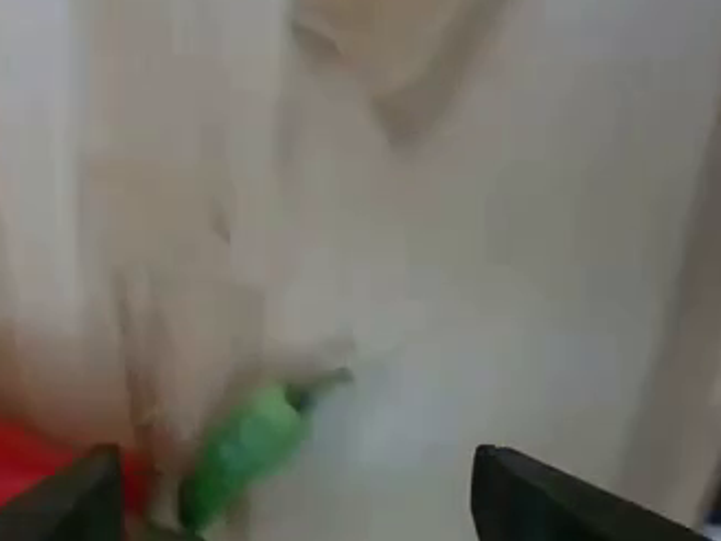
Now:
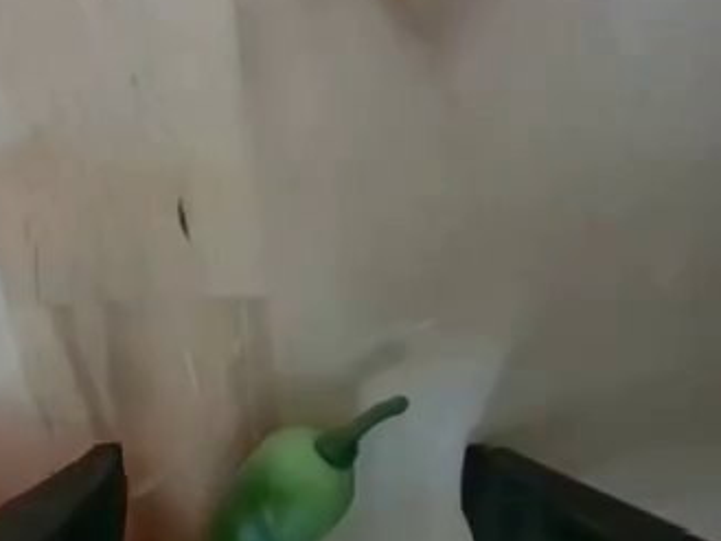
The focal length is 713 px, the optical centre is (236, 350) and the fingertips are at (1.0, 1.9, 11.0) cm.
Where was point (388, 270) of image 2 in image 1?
[352, 283]
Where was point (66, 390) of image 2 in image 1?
[109, 331]
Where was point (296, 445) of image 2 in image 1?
[271, 393]
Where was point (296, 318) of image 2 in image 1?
[285, 305]
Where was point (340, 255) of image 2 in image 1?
[322, 267]
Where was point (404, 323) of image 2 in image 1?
[356, 319]
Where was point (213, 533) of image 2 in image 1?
[200, 449]
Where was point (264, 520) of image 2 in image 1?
[239, 443]
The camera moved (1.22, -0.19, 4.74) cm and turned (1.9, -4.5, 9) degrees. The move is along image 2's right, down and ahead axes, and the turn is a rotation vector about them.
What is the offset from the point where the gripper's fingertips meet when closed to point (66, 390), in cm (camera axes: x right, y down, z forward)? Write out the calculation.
Same point in image 1: (109, 331)
Lens distortion: small
Corrected for the turn = (109, 331) rotated by (-1.9, 4.5, -9) degrees = (166, 370)
Parallax in x = 166 - 66 = 100 px
Pixels from centre = 166 - 236 = -70 px
Depth = (focal length * move right - pixels from centre * move ahead) / parallax = (713 * 1.22 - (-70) * 4.74) / 100 = (869.86 - (-331.8)) / 100 = 1201.66 / 100 = 12.0 cm
Right of the camera = (x - centre x) * depth / focal length = (66 - 236) * 12.0 / 713 = -2.9 cm
Down from the camera = (y - centre y) * depth / focal length = (390 - 350) * 12.0 / 713 = 0.7 cm
From the fingertips = (right, down, depth) - fingertips = (-2.9, 0.7, 12.0) - (1.0, 1.9, 11.0) = (-3.9, -1.2, 1.0) cm
Between the fingers? maybe
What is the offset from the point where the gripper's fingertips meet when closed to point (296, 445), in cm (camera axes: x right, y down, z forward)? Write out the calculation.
Same point in image 1: (271, 393)
Lens distortion: small
Corrected for the turn = (271, 393) rotated by (-1.9, 4.5, -9) degrees = (336, 407)
Parallax in x = 336 - 296 = 40 px
Pixels from centre = 336 - 236 = 100 px
Depth = (focal length * move right - pixels from centre * move ahead) / parallax = (713 * 1.22 - 100 * 4.74) / 40 = (869.86 - 474) / 40 = 395.86 / 40 = 9.9 cm
Right of the camera = (x - centre x) * depth / focal length = (296 - 236) * 9.9 / 713 = 0.8 cm
Down from the camera = (y - centre y) * depth / focal length = (445 - 350) * 9.9 / 713 = 1.3 cm
From the fingertips = (right, down, depth) - fingertips = (0.8, 1.3, 9.9) - (1.0, 1.9, 11.0) = (-0.2, -0.6, -1.1) cm
Between the fingers? yes
